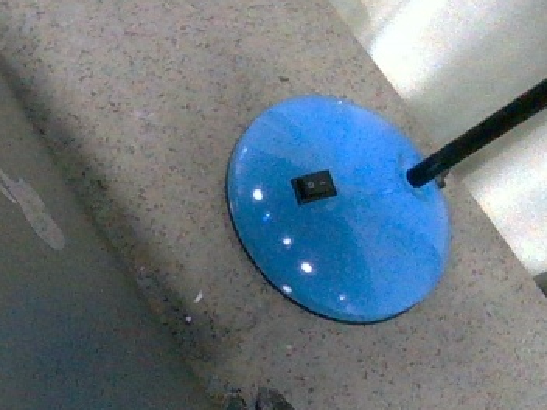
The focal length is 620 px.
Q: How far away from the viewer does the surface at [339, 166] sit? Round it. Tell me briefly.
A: Roughly 0.35m from the viewpoint.
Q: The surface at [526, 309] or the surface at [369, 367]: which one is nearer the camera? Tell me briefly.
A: The surface at [369, 367], it seems.
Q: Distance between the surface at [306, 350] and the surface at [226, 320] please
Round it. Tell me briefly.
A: Straight line: 0.05m.
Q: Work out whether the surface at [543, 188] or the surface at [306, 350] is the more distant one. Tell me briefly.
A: The surface at [543, 188], by depth.
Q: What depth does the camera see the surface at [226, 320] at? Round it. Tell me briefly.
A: About 0.31m.
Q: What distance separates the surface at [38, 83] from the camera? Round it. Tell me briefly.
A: Estimated at 0.32m.
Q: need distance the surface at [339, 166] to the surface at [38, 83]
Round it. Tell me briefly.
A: ~0.17m
